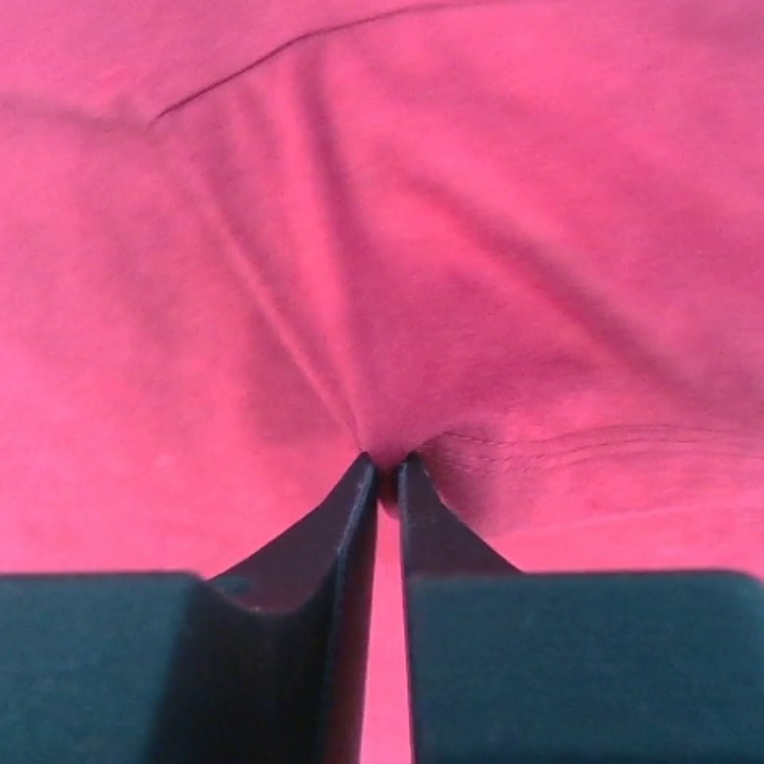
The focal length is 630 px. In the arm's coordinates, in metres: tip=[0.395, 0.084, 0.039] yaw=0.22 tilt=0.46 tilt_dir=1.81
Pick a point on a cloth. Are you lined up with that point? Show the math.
Cloth: at (578, 253)
Spot straight below the gripper: (389, 433)
Offset right in the picture ≈ 0.045 m
Offset up in the picture ≈ 0.046 m
Picture right, in the arm's axes = (cos(yaw), sin(yaw)) = (cos(0.22), sin(0.22)) = (0.976, 0.218)
Picture up, in the arm's axes = (-sin(yaw), cos(yaw)) = (-0.218, 0.976)
Move = offset right × picture right + offset up × picture up = 0.045 × (0.976, 0.218) + 0.046 × (-0.218, 0.976) = (0.034, 0.055) m
Goal = tip + move = (0.395, 0.084) + (0.034, 0.055) = (0.429, 0.139) m
Length of the move = √(0.034² + 0.055²) = 0.065 m
Lined up (within 0.02 m)? 0.065 ≥ 0.02, so no
